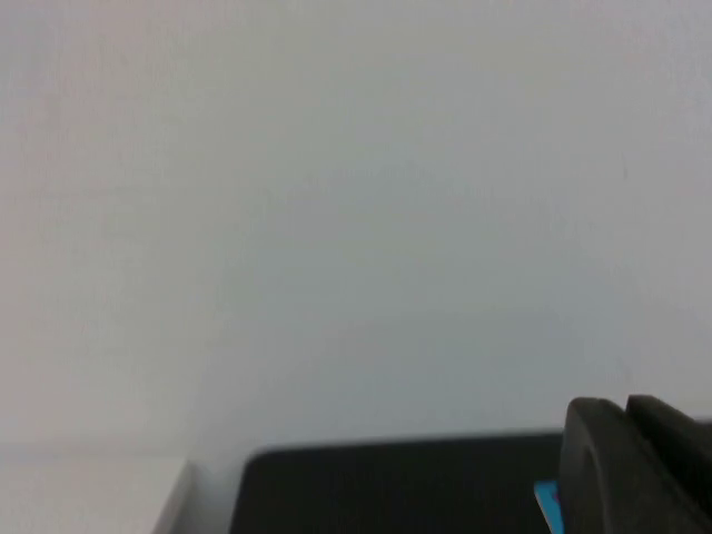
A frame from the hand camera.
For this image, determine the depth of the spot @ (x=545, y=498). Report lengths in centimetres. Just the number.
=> 62.3
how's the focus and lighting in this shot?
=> a bit blurry, with soft, dim light
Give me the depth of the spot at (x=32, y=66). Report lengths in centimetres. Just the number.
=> 60.3
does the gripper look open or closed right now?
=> it looks closed or nearly closed, with the two dark fingertips very close together.
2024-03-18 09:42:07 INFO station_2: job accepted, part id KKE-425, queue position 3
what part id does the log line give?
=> the part id in the log line is KKE-425.
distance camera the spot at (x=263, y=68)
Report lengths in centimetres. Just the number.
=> 60.9
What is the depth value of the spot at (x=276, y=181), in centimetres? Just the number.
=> 63.9
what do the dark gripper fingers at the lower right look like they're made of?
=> dark plastic or rubber
